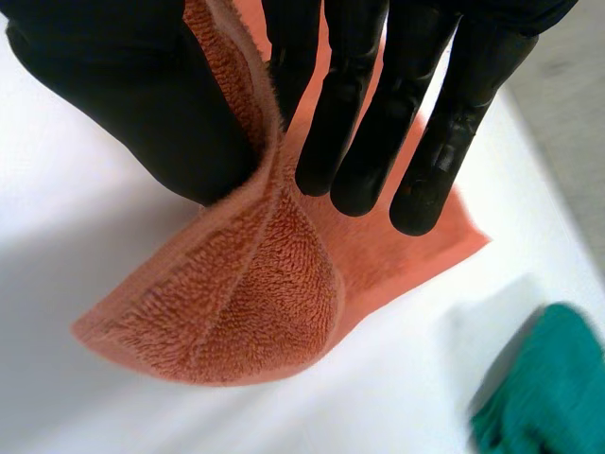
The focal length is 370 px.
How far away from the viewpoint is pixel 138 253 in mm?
194

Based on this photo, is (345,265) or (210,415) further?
(345,265)

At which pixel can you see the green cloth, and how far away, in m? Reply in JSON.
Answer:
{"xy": [544, 388], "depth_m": 0.296}

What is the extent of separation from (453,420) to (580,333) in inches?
6.98

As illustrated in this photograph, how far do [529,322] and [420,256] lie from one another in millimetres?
190

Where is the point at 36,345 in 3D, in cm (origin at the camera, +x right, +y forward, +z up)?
(-11.3, 15.9, -5.3)

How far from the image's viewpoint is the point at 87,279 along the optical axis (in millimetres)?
178

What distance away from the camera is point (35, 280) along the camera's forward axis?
166 mm

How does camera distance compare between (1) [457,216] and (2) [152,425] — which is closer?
(2) [152,425]

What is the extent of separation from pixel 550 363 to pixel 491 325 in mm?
55

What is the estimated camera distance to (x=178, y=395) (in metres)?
0.184

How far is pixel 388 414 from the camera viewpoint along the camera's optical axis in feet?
0.830

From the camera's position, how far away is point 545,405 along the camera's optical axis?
283 millimetres

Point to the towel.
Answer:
[237,303]

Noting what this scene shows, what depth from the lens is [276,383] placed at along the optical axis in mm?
215

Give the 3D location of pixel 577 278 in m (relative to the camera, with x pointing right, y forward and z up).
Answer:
(0.403, 0.535, -0.079)

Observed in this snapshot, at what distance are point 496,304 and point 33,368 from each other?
38.5 centimetres

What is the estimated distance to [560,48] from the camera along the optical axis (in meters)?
0.518

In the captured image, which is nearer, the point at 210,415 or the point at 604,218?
the point at 210,415
